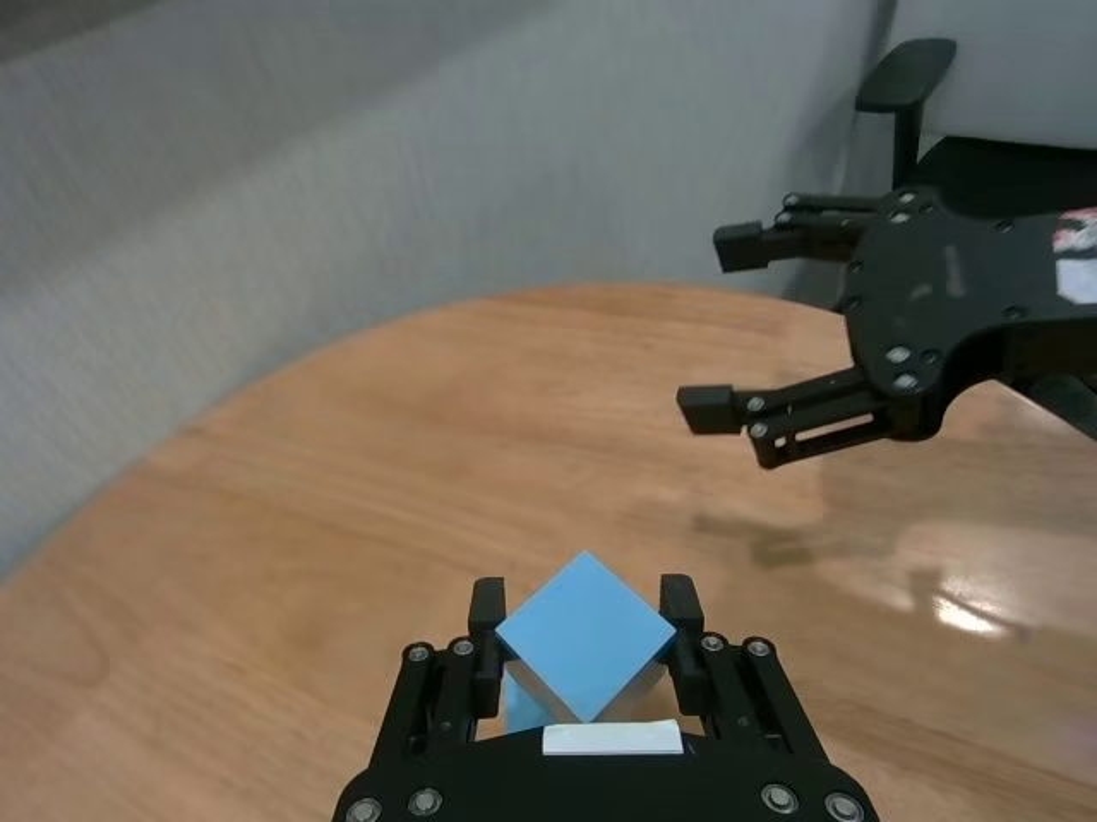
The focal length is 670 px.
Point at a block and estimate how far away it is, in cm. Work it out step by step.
Location: (585, 637)
Edges: (537, 591), (632, 696)
Size in pixels = √((632 − 537)² + (696 − 591)²) = 142 px
Actual size ≈ 3.2 cm
Distance from the camera = focal length × actual size ÷ size in pixels = 670 × 3.2 ÷ 142 = 15.1 cm
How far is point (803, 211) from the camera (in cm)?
25.3
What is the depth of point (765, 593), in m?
0.281
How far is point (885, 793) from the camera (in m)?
0.223
